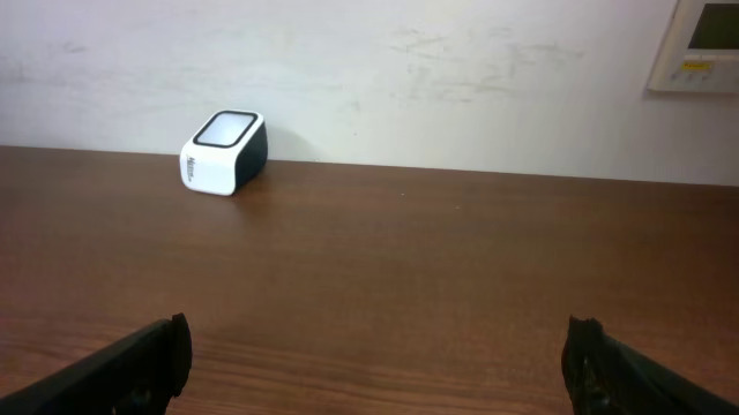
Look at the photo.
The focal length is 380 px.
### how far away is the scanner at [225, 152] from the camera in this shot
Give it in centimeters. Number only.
50.8

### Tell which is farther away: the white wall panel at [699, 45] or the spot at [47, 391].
white wall panel at [699, 45]

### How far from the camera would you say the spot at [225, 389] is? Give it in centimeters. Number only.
26.9

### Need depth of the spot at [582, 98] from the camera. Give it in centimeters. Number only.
54.3

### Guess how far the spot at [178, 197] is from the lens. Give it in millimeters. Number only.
523

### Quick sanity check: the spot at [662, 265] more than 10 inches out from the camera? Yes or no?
yes

